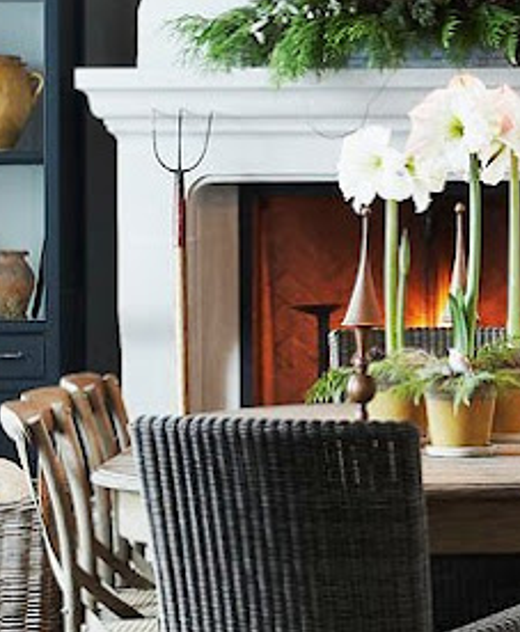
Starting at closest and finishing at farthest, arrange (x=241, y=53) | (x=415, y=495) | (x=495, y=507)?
(x=415, y=495) → (x=495, y=507) → (x=241, y=53)

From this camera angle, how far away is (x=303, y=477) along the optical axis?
3483 millimetres

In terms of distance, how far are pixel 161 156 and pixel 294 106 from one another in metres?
0.42

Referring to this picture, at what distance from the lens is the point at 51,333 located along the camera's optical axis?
707 cm

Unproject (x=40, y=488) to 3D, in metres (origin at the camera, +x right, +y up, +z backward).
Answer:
(-0.42, -0.33, -4.58)

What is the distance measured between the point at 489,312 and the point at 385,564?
12.9 feet

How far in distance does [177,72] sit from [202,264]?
0.68m

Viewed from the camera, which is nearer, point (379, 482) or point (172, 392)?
point (379, 482)

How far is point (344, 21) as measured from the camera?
6.80 metres

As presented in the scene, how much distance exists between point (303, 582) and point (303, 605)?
40 millimetres

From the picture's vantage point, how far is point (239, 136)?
22.9 ft

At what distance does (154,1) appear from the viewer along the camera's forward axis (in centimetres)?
709

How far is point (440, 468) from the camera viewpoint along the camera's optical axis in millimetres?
4308

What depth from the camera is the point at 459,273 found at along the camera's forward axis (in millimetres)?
4905

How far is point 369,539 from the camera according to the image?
347 centimetres

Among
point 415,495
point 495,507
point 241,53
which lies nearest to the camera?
point 415,495

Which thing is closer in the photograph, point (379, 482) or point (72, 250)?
point (379, 482)

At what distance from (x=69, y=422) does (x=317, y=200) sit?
288cm

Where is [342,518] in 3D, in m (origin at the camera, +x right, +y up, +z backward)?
(0.12, -0.29, -3.47)

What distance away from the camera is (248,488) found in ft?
11.6

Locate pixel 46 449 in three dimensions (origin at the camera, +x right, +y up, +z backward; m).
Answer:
(-0.39, -0.25, -4.41)

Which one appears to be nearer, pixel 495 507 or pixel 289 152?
pixel 495 507

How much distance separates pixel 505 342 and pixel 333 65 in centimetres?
210
